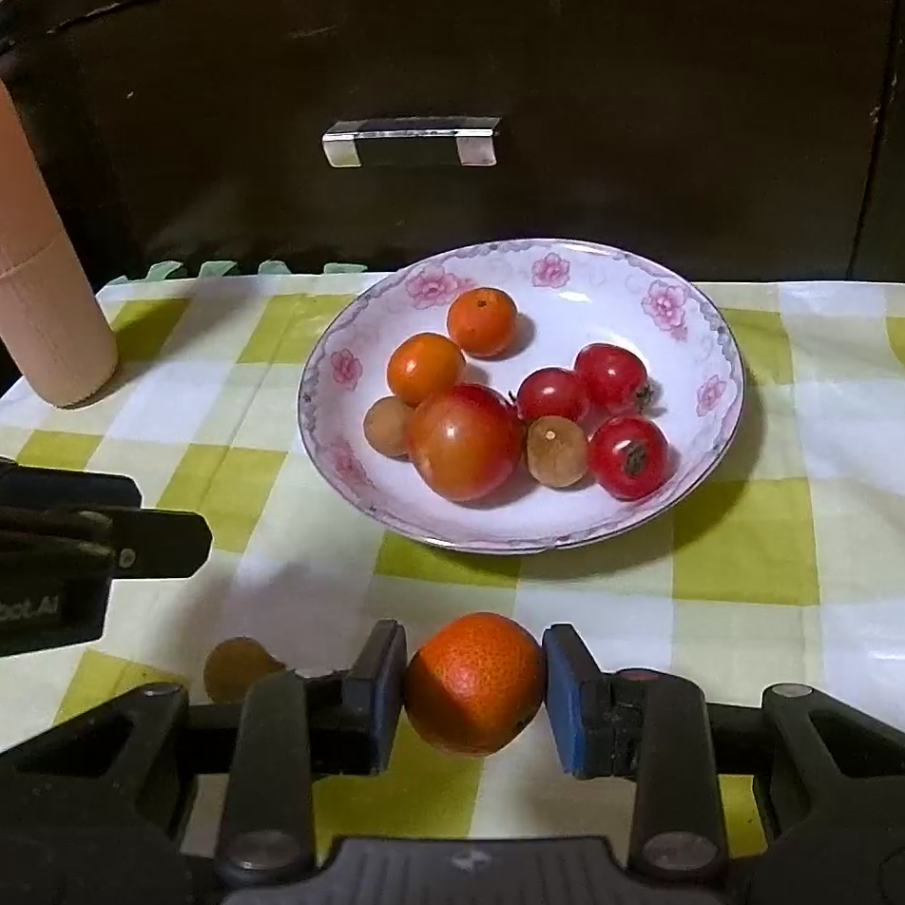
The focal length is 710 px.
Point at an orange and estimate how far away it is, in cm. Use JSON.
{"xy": [476, 680], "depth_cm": 12.9}
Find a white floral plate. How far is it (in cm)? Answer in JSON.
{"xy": [577, 294], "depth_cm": 34.2}
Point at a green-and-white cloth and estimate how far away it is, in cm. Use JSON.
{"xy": [899, 543], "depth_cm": 23.9}
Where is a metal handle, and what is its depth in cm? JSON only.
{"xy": [408, 139], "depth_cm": 32.3}
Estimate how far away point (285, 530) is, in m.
0.29
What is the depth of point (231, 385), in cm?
35.6
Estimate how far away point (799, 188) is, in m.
0.30
